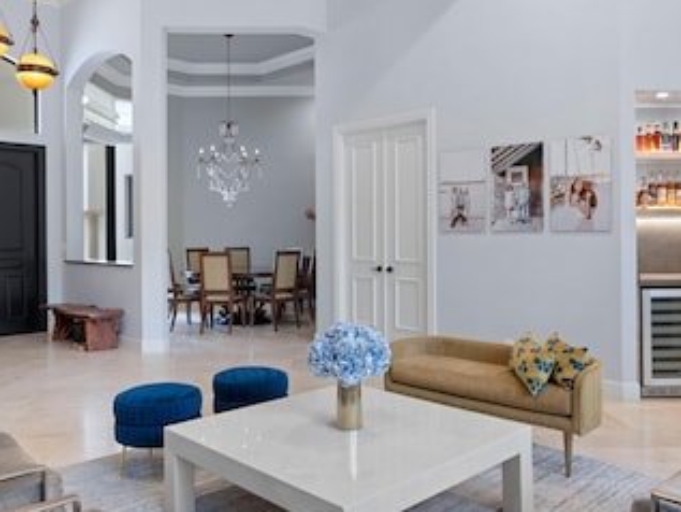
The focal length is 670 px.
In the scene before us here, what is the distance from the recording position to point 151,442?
3.69 meters

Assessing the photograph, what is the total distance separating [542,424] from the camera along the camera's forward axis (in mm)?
3777

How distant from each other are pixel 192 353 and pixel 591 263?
167 inches

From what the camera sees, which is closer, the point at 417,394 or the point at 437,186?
the point at 417,394

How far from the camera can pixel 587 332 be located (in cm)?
542

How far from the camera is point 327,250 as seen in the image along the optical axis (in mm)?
7456

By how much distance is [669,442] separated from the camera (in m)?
4.30

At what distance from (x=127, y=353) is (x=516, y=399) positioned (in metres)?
4.75

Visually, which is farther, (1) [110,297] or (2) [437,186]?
(1) [110,297]

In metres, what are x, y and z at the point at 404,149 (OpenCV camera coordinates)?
(0.66, -1.09, 6.70)

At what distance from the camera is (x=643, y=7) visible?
16.8ft

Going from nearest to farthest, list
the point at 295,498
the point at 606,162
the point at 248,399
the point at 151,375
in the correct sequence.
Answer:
the point at 295,498
the point at 248,399
the point at 606,162
the point at 151,375

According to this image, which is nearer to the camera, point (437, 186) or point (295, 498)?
point (295, 498)

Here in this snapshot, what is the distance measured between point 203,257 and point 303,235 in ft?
11.0

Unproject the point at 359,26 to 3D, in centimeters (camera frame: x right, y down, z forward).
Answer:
(21, -246, 700)

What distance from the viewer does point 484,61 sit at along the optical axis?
593 centimetres

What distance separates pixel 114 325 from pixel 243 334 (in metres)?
1.64

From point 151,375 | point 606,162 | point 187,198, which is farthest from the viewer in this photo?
point 187,198

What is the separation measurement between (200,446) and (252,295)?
621 cm

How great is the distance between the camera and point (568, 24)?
539cm

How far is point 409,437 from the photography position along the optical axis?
310 centimetres

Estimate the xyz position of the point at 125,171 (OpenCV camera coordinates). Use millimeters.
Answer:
(-3553, -1421, 10979)

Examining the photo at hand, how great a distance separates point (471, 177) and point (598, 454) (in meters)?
2.81
